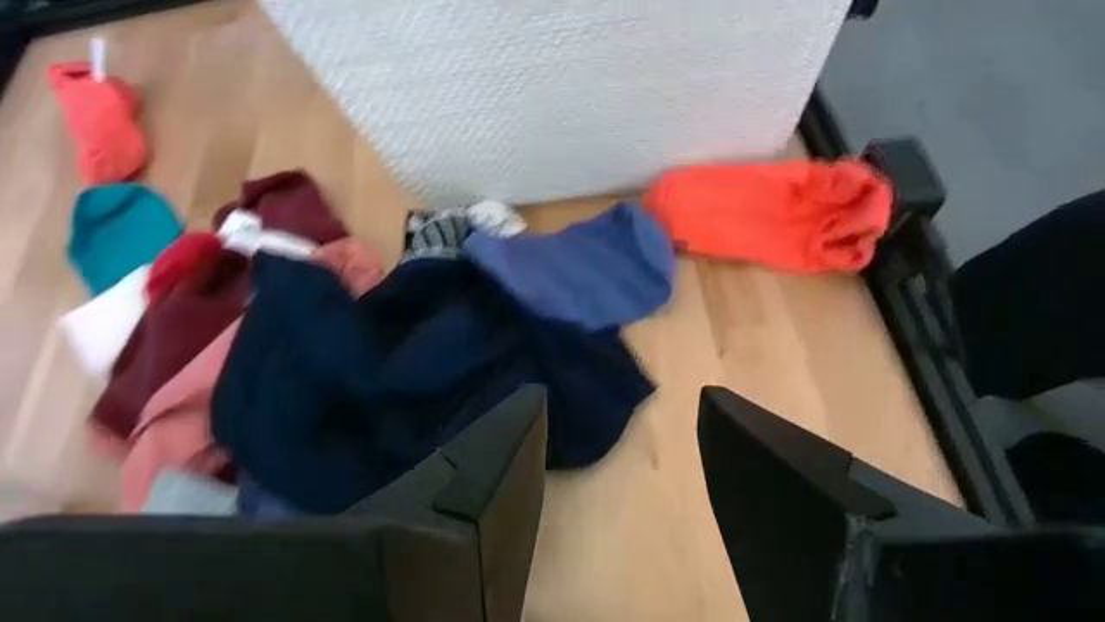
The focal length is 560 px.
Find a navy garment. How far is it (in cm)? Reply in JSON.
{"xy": [358, 379], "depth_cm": 23.9}
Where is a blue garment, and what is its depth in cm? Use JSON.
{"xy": [125, 218], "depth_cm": 44.3}
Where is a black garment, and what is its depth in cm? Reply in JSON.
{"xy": [1029, 285], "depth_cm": 62.9}
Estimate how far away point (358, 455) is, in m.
0.231
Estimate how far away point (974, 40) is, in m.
1.500
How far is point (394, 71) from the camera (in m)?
0.284
